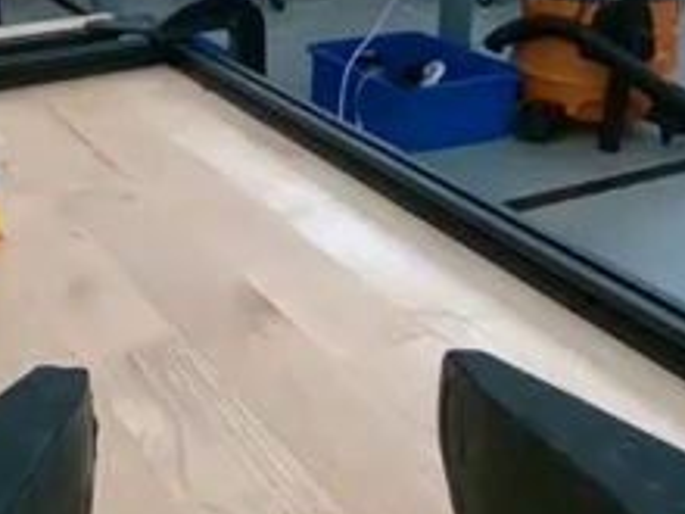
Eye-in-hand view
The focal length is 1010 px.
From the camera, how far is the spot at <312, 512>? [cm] 33.0 cm
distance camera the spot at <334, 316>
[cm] 44.6 cm
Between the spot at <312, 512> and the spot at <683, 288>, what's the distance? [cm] 195.7 cm
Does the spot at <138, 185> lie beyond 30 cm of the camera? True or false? true
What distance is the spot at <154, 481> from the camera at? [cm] 33.7 cm
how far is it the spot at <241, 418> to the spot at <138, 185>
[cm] 23.2 cm
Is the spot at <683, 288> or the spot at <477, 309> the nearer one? the spot at <477, 309>
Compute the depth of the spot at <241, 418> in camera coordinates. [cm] 37.2 cm
